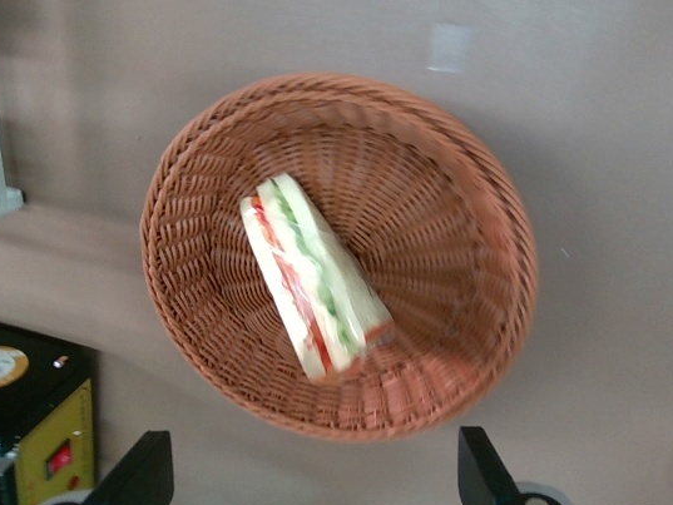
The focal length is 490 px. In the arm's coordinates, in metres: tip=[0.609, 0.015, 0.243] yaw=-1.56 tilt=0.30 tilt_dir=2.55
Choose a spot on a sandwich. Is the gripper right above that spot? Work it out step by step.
Sandwich: at (335, 318)
Spot straight below the gripper: (382, 207)
Gap right in the picture ≈ -0.018 m
Gap up in the picture ≈ -0.043 m
Picture right, in the arm's axes = (cos(yaw), sin(yaw)) = (cos(-1.56), sin(-1.56)) = (0.011, -1.000)
Picture up, in the arm's axes = (-sin(yaw), cos(yaw)) = (1.000, 0.011)
Move = gap right × picture right + gap up × picture up = -0.018 × (0.011, -1.000) + (-0.043) × (1.000, 0.011) = (-0.043, 0.018) m
New position = tip + move = (0.609, 0.015) + (-0.043, 0.018) = (0.566, 0.033) m
Length of the move = √((-0.043)² + 0.018²) = 0.047 m
Lined up (within 0.02 m)? 0.047 ≥ 0.02, so no
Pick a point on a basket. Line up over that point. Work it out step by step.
Basket: at (410, 188)
Spot straight below the gripper: (382, 207)
Gap right in the picture ≈ 0.021 m
Gap up in the picture ≈ 0.016 m
Picture right, in the arm's axes = (cos(yaw), sin(yaw)) = (cos(-1.56), sin(-1.56)) = (0.011, -1.000)
Picture up, in the arm's axes = (-sin(yaw), cos(yaw)) = (1.000, 0.011)
Move = gap right × picture right + gap up × picture up = 0.021 × (0.011, -1.000) + 0.016 × (1.000, 0.011) = (0.016, -0.021) m
New position = tip + move = (0.609, 0.015) + (0.016, -0.021) = (0.625, -0.006) m
Length of the move = √(0.016² + (-0.021)²) = 0.026 m
Already lined up (within 0.02 m)? 0.026 ≥ 0.02, so no
